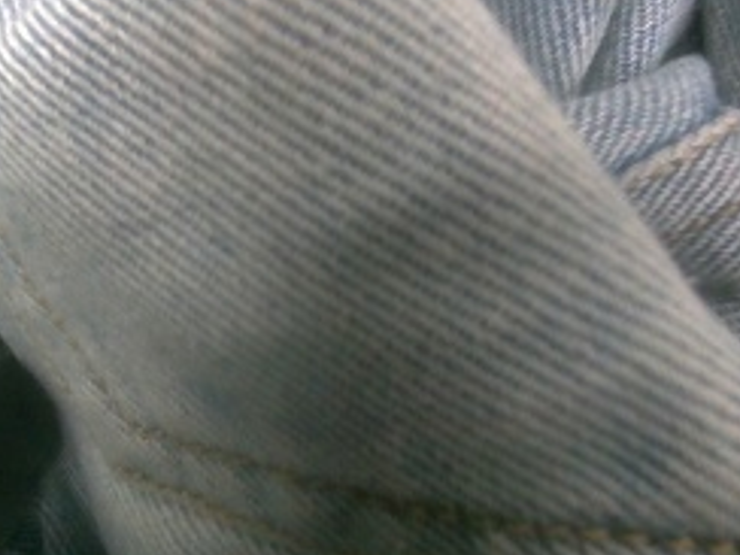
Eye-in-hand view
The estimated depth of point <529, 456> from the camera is 2.1in.
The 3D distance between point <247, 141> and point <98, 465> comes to 1.6in.
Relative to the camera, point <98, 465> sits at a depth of 2.7in.
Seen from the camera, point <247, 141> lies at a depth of 2.0in.
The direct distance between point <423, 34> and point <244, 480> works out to 1.6in.
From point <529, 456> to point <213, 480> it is 1.1in.
